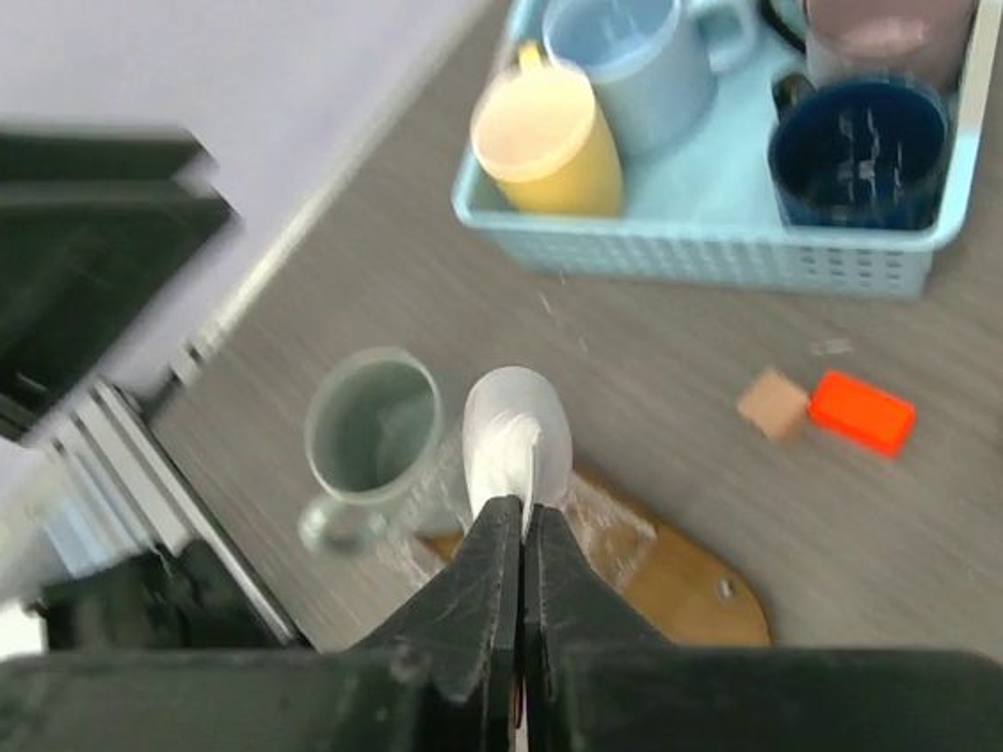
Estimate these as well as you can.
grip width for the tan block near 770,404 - 3 cm
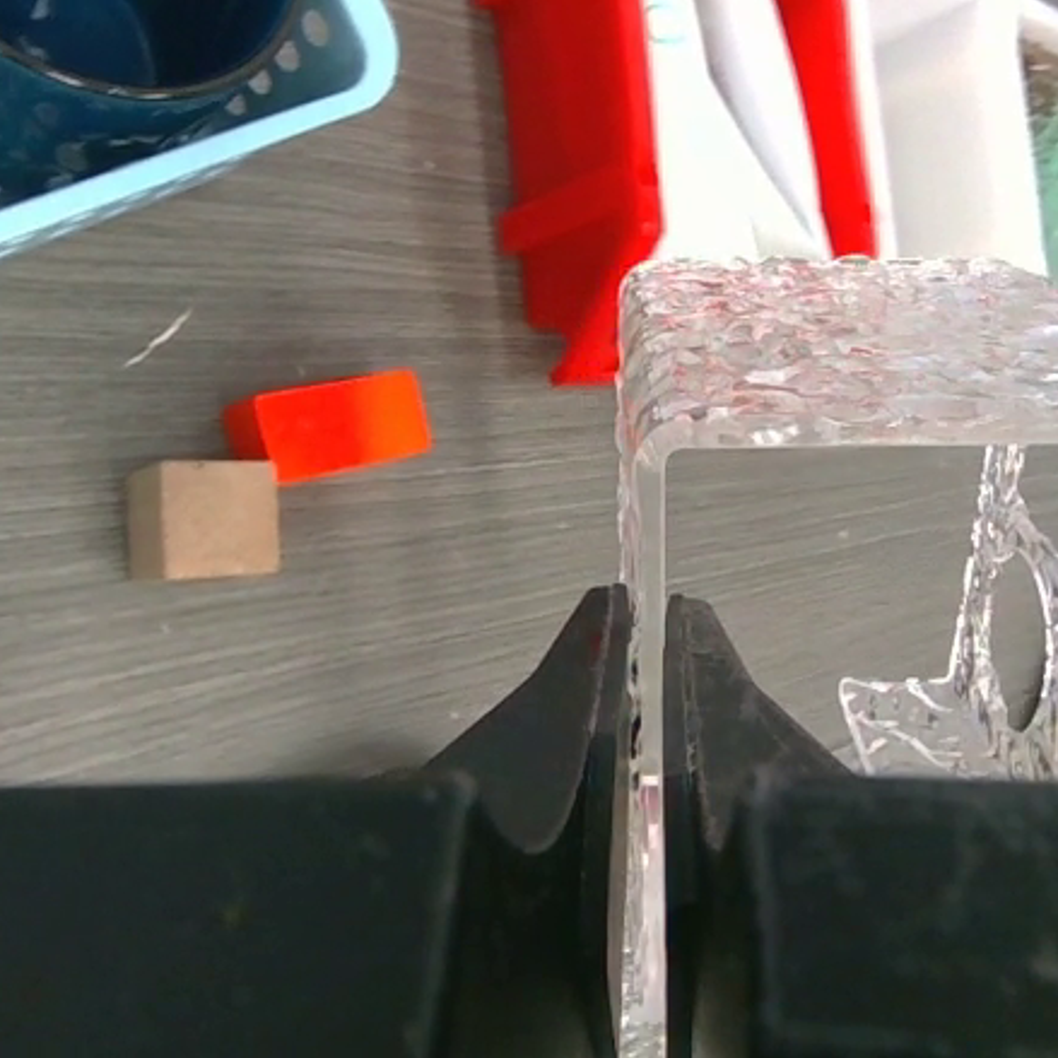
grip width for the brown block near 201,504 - 4 cm
